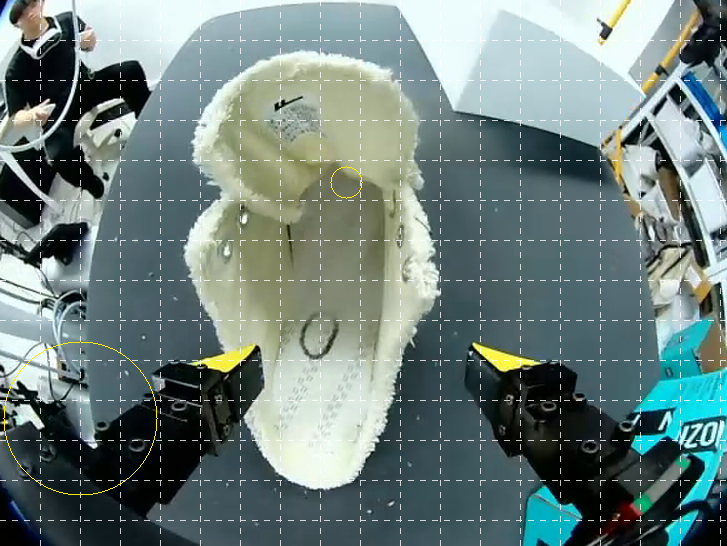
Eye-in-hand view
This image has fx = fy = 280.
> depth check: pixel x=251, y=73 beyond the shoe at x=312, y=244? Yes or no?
no
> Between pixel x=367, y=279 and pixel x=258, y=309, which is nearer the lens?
pixel x=258, y=309
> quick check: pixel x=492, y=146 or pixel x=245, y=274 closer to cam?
pixel x=245, y=274
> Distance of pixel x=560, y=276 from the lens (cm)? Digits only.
21.8
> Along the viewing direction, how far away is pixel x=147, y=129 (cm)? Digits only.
22.0
